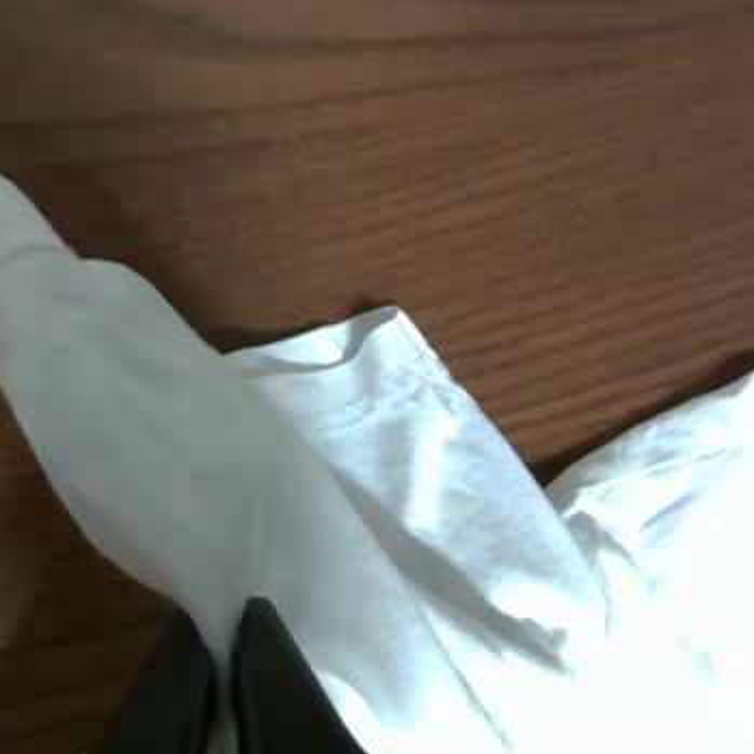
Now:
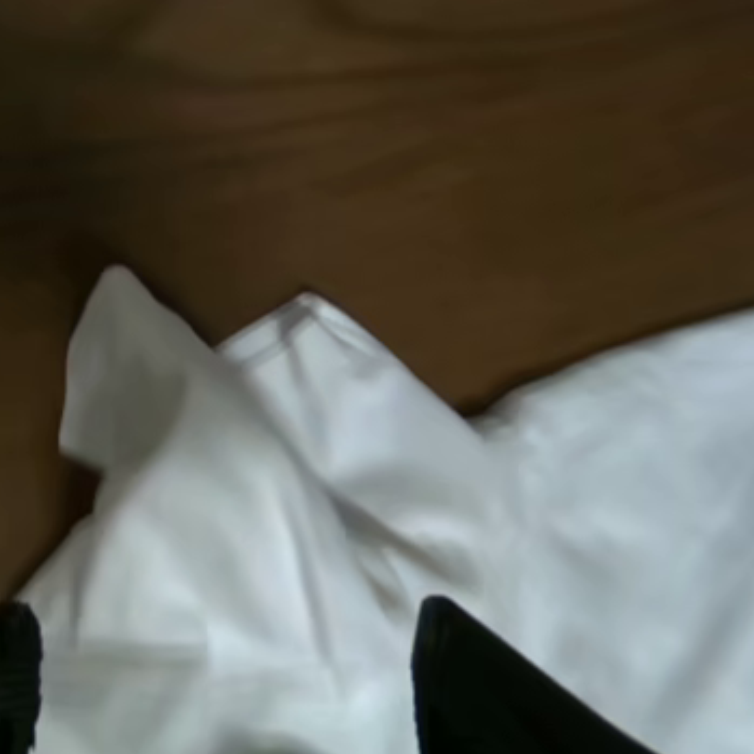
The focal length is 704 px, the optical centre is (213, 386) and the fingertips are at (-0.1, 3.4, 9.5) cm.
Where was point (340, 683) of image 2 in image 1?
out of view
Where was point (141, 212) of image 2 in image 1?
[155, 200]
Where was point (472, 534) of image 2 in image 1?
[573, 614]
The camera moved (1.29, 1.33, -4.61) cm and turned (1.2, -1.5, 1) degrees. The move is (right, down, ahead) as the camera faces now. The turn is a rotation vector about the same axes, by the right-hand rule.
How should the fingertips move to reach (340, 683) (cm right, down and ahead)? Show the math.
Same point in image 1: out of view, so can't triangulate
Estimated depth ≈ 21.4 cm
Right of the camera = (x − centre x) × depth / focal length = (340 − 213) × 21.4 / 704 = 3.9 cm
Down from the camera = (y − centre y) × depth / focal length = (683 − 386) × 21.4 / 704 = 9.0 cm
Offset = (right, down, depth) − fingertips = (3.9, 9.0, 21.4) − (-0.1, 3.4, 9.5) = (4.0, 5.6, 11.9) cm
If I closed now, would that point be between the fingertips? no
